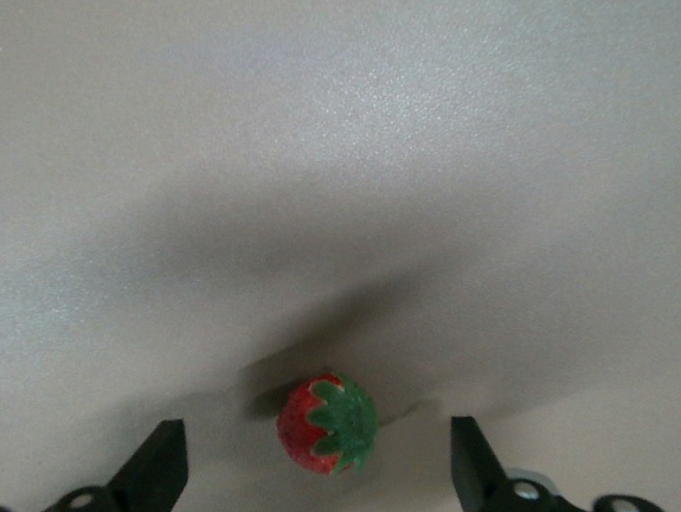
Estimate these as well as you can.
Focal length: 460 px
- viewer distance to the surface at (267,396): 17 centimetres
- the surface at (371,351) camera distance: 16 centimetres
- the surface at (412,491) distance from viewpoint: 17 centimetres
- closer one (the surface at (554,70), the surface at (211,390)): the surface at (554,70)
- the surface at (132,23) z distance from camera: 14 centimetres
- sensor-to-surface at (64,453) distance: 17 centimetres
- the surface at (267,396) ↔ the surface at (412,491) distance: 7 centimetres
